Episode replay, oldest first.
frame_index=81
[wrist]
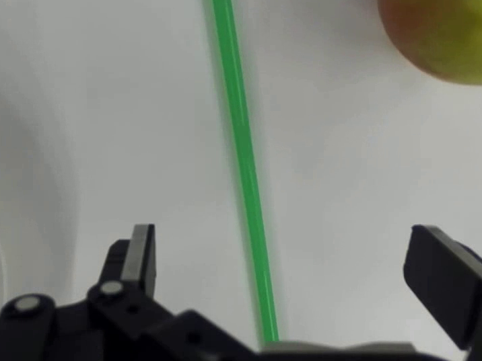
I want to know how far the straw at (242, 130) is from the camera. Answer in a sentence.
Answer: The straw at (242, 130) appears at a camera distance of 0.212 m.
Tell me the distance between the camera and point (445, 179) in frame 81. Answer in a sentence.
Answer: Judging by eye, point (445, 179) in frame 81 is 0.232 m from the camera.
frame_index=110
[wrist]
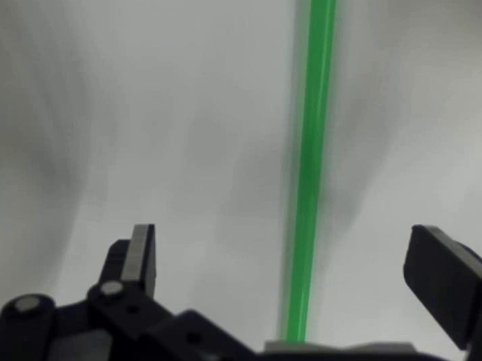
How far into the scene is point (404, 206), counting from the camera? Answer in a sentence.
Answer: The estimated depth of point (404, 206) from the camera is 0.181 m.
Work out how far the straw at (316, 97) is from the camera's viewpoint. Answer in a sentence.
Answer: Judging by eye, the straw at (316, 97) is 0.164 m from the camera.
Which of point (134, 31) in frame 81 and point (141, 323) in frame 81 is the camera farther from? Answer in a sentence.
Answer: Of the two, point (134, 31) in frame 81 and point (141, 323) in frame 81, the farther is point (134, 31) in frame 81.
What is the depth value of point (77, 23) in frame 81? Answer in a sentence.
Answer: Judging by eye, point (77, 23) in frame 81 is 0.187 m from the camera.
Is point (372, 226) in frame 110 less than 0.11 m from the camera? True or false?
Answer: false
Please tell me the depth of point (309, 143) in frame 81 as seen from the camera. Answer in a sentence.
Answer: The image puts point (309, 143) in frame 81 at a depth of 0.218 m.
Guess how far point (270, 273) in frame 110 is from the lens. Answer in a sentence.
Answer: The distance between the lens and point (270, 273) in frame 110 is 0.190 m.
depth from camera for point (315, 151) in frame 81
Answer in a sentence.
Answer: The z-distance from the camera to point (315, 151) in frame 81 is 0.220 m.
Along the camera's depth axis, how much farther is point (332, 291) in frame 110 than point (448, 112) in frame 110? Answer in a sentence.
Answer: From the viewpoint, point (332, 291) in frame 110 is farther than point (448, 112) in frame 110 by approximately 0.026 m.
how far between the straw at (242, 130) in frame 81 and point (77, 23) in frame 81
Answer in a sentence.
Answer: distance from the straw at (242, 130) in frame 81 to point (77, 23) in frame 81 is roughly 0.085 m
